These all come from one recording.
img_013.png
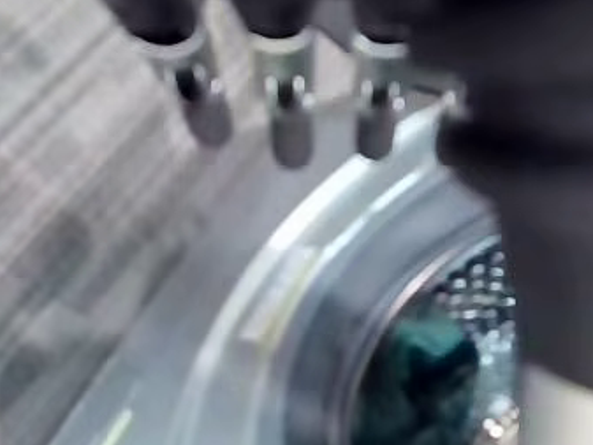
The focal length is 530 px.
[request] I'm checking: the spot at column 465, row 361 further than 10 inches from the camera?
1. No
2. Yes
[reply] 2
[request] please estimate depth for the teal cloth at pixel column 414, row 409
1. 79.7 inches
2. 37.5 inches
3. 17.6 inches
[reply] 3
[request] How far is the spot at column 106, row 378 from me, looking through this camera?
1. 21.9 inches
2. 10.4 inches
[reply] 1
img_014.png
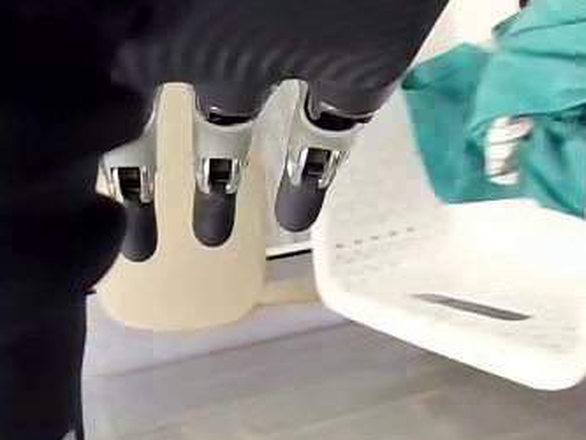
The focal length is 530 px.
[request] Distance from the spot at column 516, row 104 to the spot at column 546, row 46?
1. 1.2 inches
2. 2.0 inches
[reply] 1
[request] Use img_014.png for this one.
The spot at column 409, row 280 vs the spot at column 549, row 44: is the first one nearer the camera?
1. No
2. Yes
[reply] 1
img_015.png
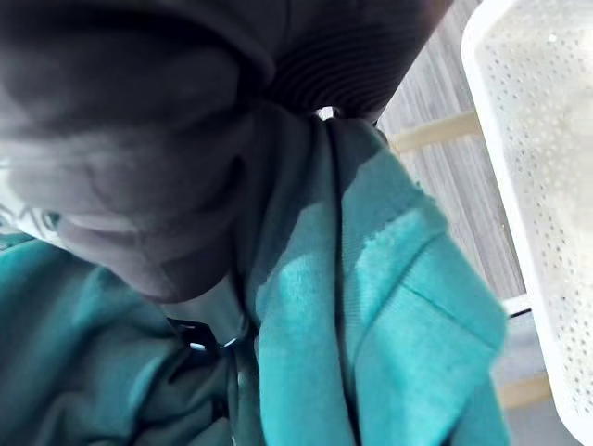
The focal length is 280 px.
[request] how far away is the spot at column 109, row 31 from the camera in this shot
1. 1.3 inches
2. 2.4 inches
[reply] 1
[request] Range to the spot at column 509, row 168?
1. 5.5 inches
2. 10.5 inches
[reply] 2
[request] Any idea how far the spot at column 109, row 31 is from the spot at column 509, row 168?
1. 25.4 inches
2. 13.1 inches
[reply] 2
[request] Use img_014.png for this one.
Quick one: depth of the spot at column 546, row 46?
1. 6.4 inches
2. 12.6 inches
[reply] 2
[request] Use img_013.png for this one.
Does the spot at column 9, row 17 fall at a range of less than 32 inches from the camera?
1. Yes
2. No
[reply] 1
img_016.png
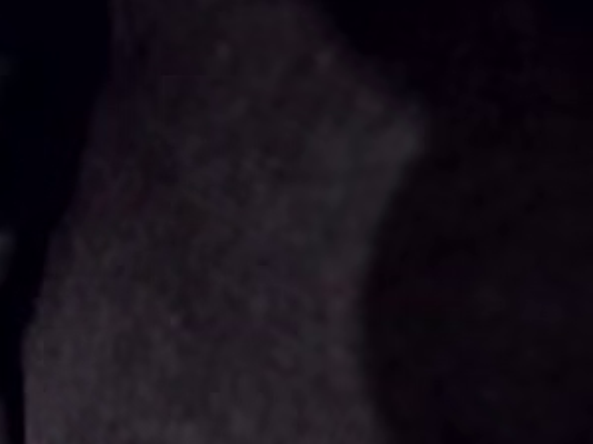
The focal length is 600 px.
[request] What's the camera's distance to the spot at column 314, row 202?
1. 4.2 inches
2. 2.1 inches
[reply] 2
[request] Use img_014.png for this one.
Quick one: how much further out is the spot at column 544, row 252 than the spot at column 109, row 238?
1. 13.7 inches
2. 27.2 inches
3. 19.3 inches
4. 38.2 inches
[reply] 1
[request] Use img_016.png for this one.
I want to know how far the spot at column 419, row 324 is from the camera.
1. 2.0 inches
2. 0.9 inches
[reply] 1
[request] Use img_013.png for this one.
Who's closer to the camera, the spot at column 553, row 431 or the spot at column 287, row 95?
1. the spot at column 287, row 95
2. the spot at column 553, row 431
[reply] 2
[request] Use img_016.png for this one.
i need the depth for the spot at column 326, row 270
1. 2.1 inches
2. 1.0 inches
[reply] 1
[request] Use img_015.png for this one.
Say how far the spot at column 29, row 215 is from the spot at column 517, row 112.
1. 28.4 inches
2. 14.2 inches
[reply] 2
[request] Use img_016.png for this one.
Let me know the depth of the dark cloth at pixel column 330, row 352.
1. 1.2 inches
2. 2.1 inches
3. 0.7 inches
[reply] 2
